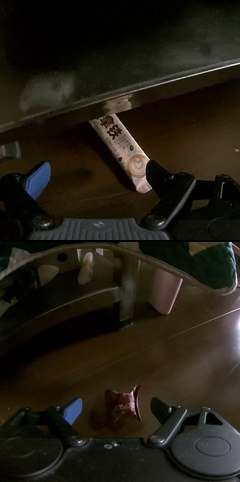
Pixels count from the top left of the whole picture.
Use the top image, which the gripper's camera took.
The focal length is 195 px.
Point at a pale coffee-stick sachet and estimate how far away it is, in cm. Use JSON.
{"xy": [121, 149], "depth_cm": 15.2}
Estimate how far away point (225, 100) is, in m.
0.146
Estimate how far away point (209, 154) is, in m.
0.143
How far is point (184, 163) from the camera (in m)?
0.147
